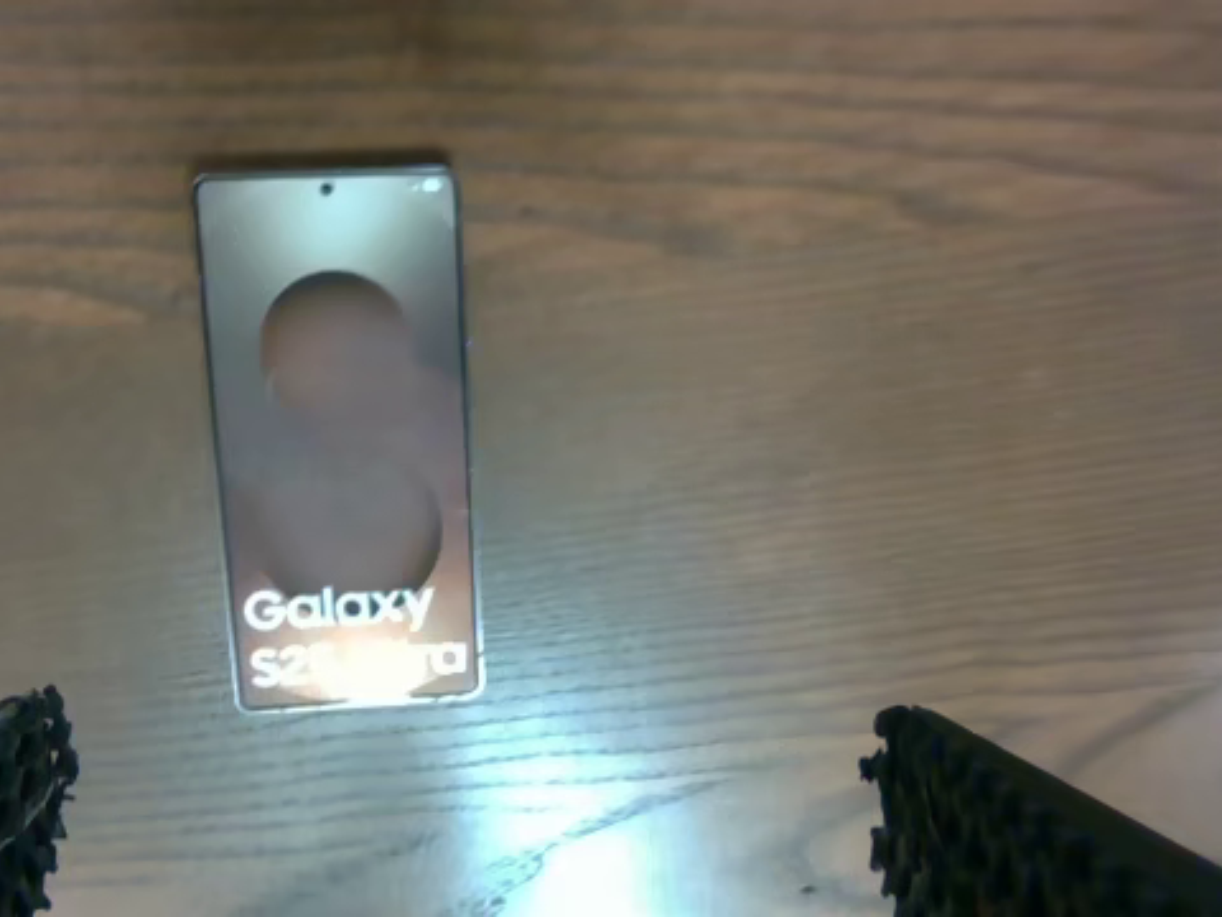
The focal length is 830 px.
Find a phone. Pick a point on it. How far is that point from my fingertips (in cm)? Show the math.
Where the fingertips would meet: at (482, 752), depth ≈ 9.5 cm
Phone: at (334, 317), depth ≈ 24.3 cm
Forward = object depth - fingertip depth = 24.3 - 9.5 = 14.8 cm
Right of the fingertips ≈ -4.5 cm
Down from the fingertips ≈ -7.5 cm
Straight-line distance = √(forward² + right² + down²) = √(14.8² + (-4.5)² + (-7.5)²) = 17.2 cm
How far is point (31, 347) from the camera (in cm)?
24.1
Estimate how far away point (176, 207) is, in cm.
24.1
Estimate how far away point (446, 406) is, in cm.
25.1
